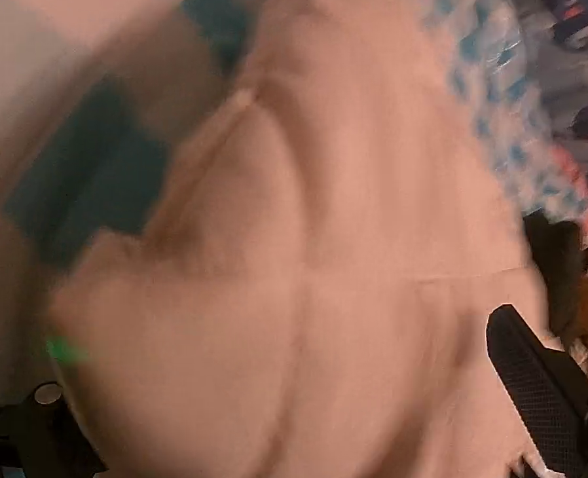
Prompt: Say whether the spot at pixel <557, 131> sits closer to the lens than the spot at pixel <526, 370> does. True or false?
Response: false

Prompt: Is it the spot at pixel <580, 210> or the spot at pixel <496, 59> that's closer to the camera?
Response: The spot at pixel <496, 59>.

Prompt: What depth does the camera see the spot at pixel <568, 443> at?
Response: Roughly 6.3 centimetres.

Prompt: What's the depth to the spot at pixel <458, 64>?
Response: Close to 61.9 centimetres.

